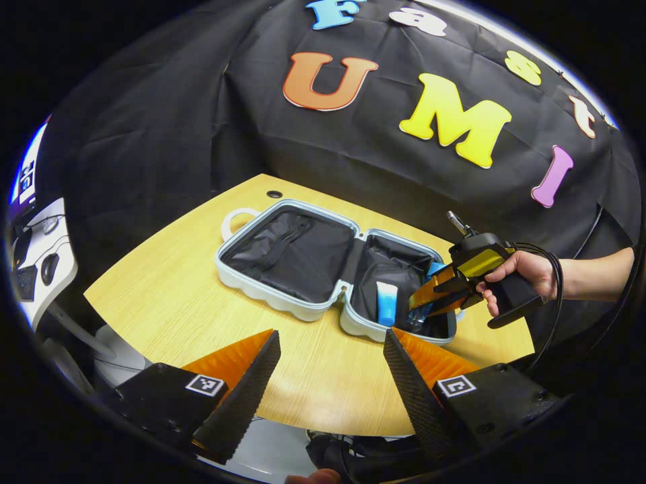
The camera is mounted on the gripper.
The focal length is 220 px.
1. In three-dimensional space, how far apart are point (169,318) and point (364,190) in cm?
69.0 cm
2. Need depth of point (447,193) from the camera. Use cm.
62.6 cm
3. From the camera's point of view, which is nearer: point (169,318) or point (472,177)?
point (169,318)
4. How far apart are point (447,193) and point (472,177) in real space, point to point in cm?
11.6 cm
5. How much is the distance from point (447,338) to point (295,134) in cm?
76.9 cm
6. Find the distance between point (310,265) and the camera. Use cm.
38.3 cm
